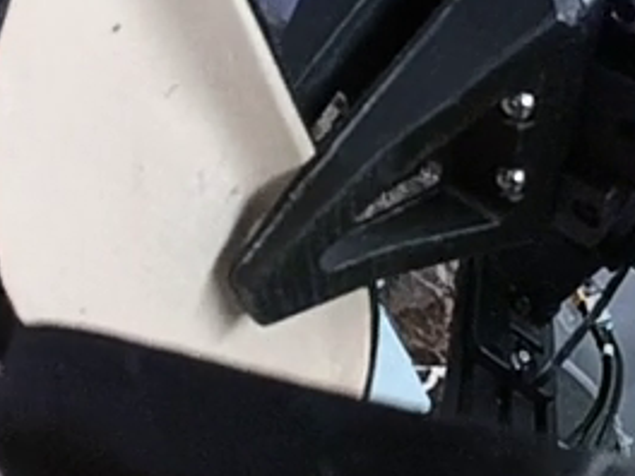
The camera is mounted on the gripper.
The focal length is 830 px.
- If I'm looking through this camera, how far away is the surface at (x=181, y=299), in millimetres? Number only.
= 127
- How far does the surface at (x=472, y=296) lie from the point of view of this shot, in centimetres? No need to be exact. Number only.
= 52
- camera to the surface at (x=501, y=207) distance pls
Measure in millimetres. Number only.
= 177
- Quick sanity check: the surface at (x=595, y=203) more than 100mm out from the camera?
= Yes
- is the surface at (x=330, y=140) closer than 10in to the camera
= Yes
